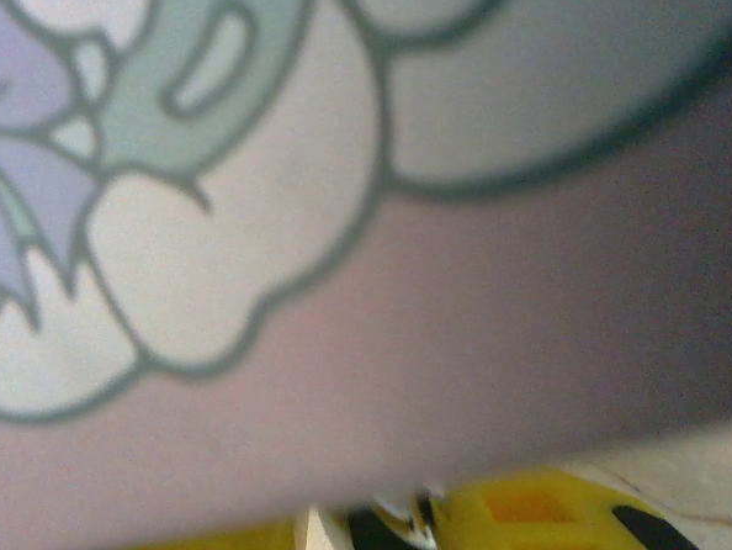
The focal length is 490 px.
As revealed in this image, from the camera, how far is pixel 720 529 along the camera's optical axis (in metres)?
0.09

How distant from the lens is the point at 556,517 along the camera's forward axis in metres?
0.07

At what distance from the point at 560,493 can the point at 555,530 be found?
0.033 ft

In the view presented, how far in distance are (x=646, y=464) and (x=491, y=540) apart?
0.155 ft

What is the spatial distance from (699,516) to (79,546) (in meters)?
0.10

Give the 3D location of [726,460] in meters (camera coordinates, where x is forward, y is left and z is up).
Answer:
(0.083, -0.062, -0.032)

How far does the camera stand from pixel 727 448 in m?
0.08

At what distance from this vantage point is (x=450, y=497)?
2.77 inches

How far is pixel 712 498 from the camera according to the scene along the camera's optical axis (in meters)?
0.09

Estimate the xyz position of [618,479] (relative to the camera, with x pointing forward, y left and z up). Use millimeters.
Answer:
(90, -47, -38)

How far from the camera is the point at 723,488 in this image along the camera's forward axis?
3.31 inches

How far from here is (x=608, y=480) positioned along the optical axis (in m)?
0.09

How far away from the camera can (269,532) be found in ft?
0.20

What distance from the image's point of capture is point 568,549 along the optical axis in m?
0.06

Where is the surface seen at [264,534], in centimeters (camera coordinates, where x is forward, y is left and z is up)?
(6.0, 1.3, -3.2)
